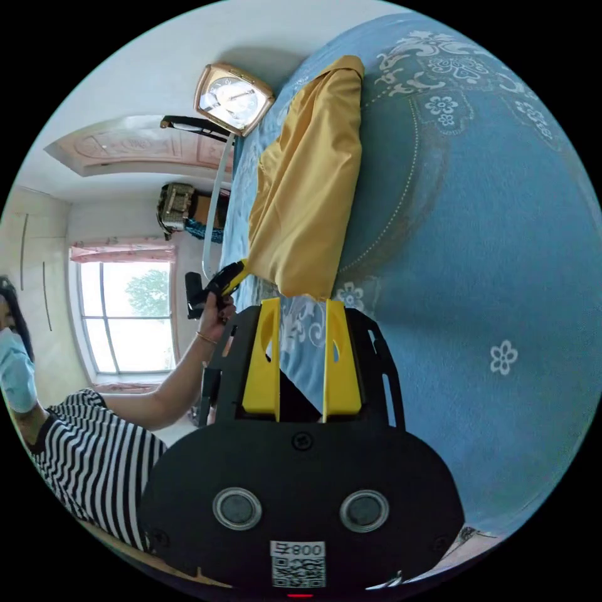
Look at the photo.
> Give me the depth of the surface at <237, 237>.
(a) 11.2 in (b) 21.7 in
(b)
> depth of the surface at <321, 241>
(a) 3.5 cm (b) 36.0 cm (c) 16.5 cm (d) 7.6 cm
(c)
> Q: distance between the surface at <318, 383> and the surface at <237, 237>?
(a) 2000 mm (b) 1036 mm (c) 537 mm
(c)
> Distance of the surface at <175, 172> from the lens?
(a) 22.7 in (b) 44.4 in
(b)
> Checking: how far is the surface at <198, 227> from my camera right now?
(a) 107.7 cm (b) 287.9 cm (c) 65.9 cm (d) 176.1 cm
(d)
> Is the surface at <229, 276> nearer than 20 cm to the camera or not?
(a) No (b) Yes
(a)
